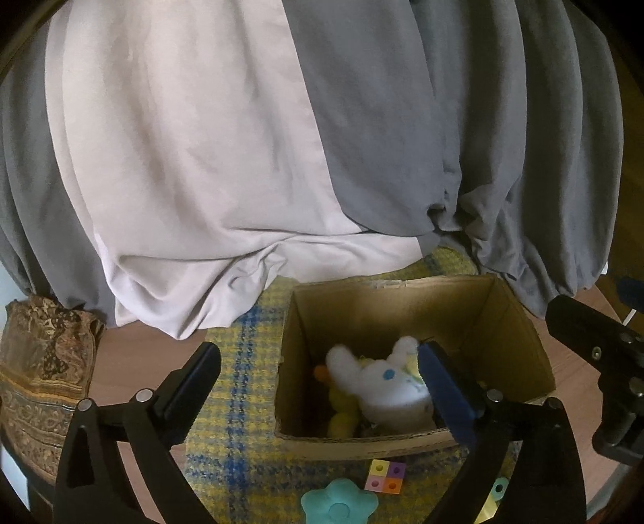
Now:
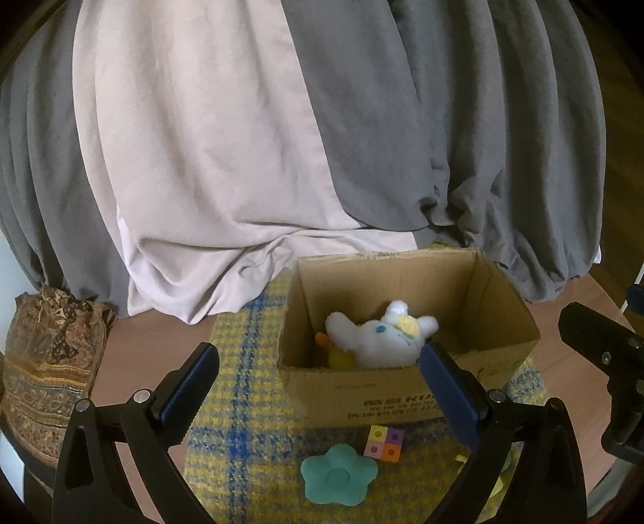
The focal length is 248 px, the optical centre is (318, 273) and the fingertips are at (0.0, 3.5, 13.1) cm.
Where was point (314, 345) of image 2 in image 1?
[313, 380]
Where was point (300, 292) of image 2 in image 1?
[297, 322]
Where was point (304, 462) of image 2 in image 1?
[304, 496]
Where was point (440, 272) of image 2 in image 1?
[452, 300]
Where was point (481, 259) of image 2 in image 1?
[498, 287]
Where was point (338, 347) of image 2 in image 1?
[340, 388]
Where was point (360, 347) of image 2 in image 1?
[365, 393]
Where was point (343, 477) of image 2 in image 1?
[343, 511]
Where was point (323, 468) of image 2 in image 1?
[324, 502]
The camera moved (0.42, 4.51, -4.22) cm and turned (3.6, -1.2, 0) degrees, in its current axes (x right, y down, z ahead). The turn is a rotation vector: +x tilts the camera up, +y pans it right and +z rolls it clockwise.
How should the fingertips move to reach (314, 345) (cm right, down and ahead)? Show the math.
Match in image 1: (313, 380)
Lens distortion: too large to triangulate
Estimated depth ≈ 33.9 cm
Right of the camera ≈ -0.4 cm
Down from the camera ≈ 10.1 cm
From the fingertips = (right, down, depth) - fingertips = (-0.4, 10.1, 33.9) - (0.0, 3.5, 13.1) = (-0.4, 6.6, 20.8) cm
Is that point where the fingertips would close? no
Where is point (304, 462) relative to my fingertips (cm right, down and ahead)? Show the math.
Match in image 1: (304, 496)
Lens distortion: too large to triangulate
Estimated depth ≈ 20.9 cm
Right of the camera ≈ -1.5 cm
Down from the camera ≈ 20.2 cm
From the fingertips = (right, down, depth) - fingertips = (-1.5, 20.2, 20.9) - (0.0, 3.5, 13.1) = (-1.5, 16.7, 7.8) cm
Is that point where the fingertips would close? no
